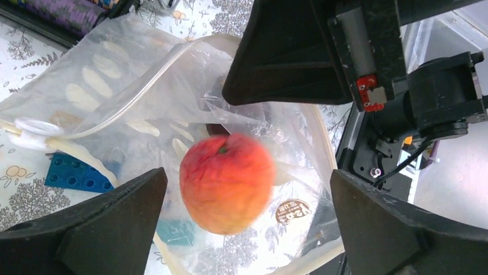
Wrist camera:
What is the vector from the point where the gripper's fingertips close together to the orange-red peach? Camera axes: x right, y down, z forward. Unit: cm.
(-1.2, 0.7, 2.1)
